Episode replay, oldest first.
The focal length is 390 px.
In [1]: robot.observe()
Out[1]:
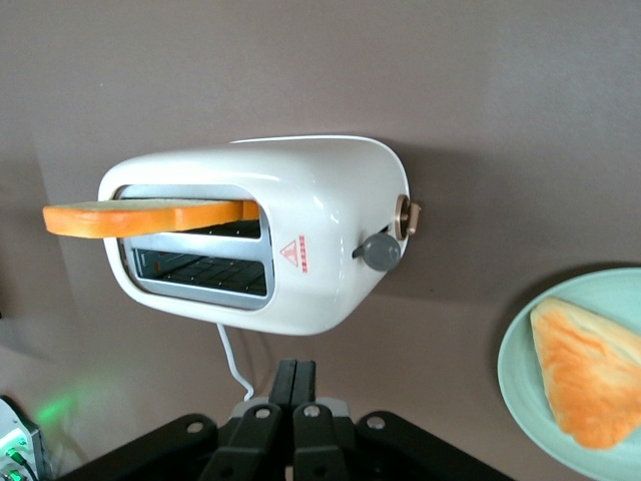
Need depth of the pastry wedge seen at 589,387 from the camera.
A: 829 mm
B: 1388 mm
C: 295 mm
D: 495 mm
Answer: C: 295 mm
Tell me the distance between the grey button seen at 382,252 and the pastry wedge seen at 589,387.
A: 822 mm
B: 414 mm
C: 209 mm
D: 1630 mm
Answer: C: 209 mm
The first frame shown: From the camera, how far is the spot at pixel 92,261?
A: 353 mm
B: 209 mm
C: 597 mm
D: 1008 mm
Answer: C: 597 mm
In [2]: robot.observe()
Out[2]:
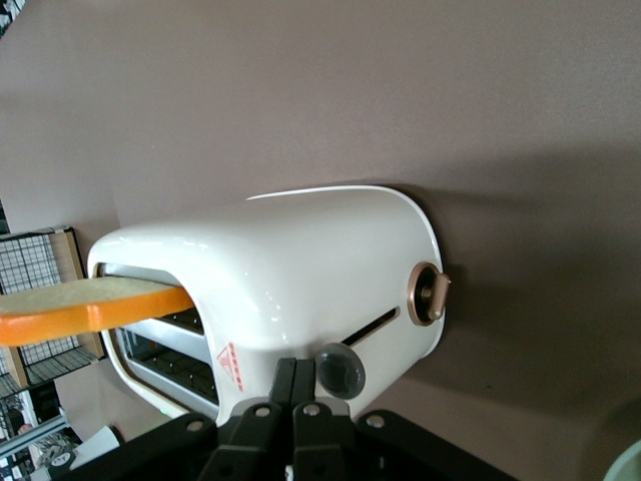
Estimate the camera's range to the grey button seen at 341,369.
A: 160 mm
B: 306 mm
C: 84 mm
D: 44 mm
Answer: A: 160 mm
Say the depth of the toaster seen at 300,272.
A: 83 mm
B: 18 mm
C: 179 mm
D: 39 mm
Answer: C: 179 mm
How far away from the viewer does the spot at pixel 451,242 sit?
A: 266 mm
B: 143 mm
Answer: A: 266 mm
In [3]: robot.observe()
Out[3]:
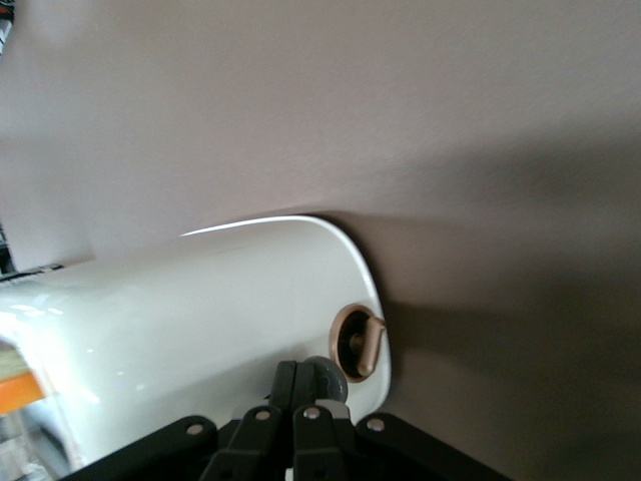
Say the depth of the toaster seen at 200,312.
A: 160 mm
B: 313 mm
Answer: A: 160 mm
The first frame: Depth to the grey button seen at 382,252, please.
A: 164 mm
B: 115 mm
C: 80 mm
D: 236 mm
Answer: D: 236 mm
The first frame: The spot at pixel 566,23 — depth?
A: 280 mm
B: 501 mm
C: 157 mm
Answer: A: 280 mm
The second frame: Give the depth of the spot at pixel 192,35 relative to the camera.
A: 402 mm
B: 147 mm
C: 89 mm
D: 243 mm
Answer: A: 402 mm
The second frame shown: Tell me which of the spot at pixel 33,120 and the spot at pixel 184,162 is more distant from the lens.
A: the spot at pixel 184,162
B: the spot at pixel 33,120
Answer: B: the spot at pixel 33,120
